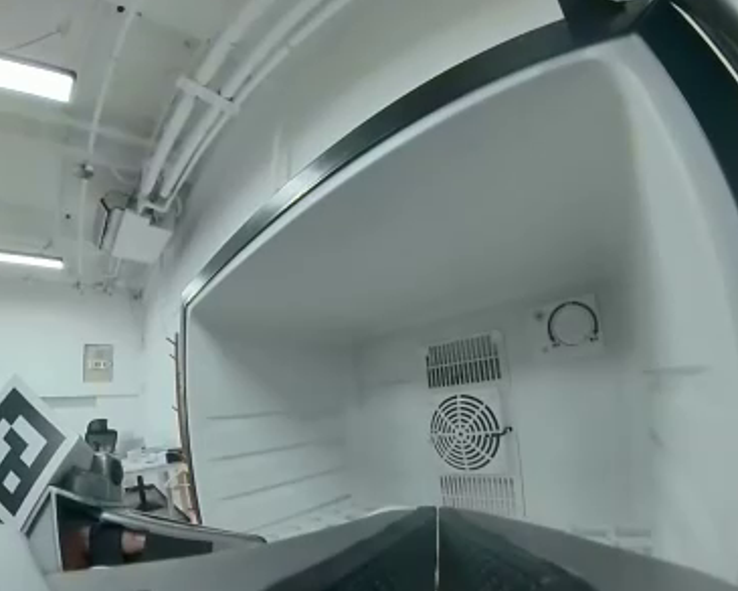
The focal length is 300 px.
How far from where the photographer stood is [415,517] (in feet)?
0.30

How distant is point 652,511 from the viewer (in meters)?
0.13

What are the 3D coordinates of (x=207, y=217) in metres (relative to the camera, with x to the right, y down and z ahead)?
(-1.366, -0.677, 2.572)

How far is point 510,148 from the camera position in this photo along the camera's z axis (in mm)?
115

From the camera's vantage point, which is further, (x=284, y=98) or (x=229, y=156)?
(x=229, y=156)

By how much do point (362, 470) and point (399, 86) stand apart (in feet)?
4.76

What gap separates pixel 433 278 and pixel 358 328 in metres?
0.15

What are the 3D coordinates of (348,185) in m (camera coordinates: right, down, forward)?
(-0.010, -0.052, 0.147)

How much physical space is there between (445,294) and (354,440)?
238mm

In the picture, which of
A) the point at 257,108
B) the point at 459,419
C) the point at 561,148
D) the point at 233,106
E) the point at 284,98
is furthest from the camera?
the point at 257,108

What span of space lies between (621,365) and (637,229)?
15.0 cm

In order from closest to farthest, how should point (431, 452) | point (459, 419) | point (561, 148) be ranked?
point (561, 148)
point (459, 419)
point (431, 452)

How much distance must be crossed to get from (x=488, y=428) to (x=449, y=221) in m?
0.20

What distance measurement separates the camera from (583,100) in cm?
8.5

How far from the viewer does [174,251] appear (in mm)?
3219

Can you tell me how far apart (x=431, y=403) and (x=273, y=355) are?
0.19 metres

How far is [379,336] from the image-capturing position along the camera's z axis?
15.31 inches

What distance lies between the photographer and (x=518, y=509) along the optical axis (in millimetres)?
223

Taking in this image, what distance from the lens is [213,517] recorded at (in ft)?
0.79

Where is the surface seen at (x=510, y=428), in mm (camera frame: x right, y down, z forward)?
(131, 123, 247)

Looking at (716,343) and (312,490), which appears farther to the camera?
(312,490)

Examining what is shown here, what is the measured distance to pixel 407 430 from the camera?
33.2 cm

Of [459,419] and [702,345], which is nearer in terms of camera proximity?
[702,345]
